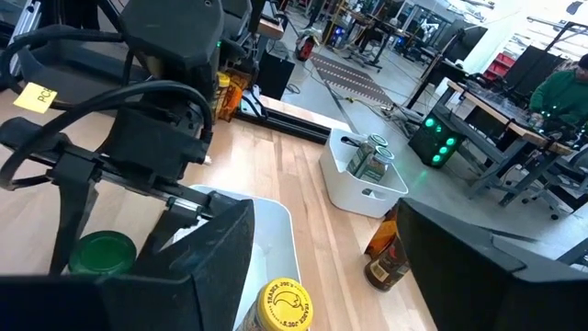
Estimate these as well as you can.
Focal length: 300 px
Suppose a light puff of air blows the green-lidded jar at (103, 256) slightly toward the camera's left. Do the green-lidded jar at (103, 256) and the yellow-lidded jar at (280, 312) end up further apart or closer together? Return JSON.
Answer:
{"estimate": "further apart"}
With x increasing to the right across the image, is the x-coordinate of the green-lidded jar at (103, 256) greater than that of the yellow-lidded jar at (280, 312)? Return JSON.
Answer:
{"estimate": "no"}
